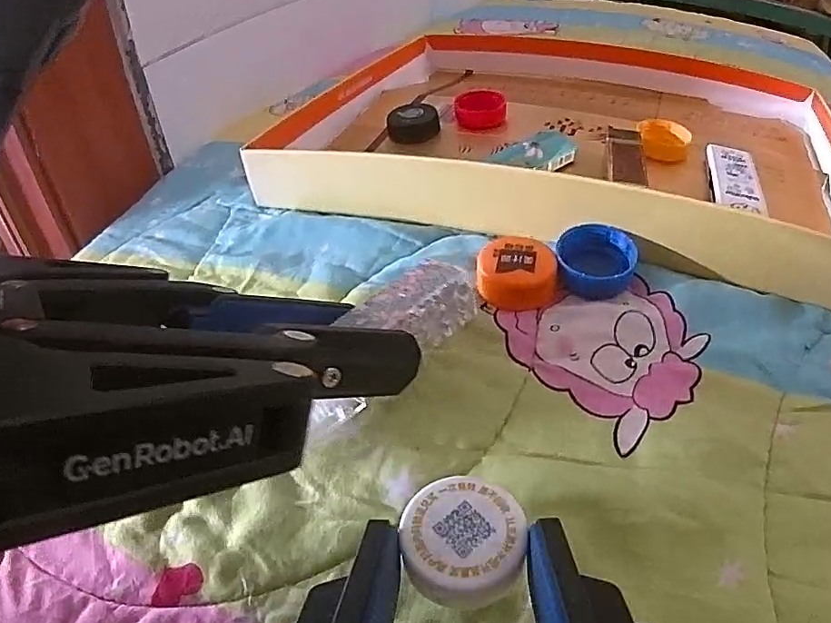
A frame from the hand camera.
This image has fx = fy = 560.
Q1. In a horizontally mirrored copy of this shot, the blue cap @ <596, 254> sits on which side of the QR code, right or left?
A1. left

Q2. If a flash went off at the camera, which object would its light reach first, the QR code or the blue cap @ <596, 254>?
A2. the QR code

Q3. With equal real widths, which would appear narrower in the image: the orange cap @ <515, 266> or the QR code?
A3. the orange cap

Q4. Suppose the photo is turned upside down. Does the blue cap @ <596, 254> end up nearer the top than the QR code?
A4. no

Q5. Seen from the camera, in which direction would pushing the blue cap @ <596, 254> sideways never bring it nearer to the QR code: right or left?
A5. right

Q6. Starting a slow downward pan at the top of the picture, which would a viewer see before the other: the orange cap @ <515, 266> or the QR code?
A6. the orange cap

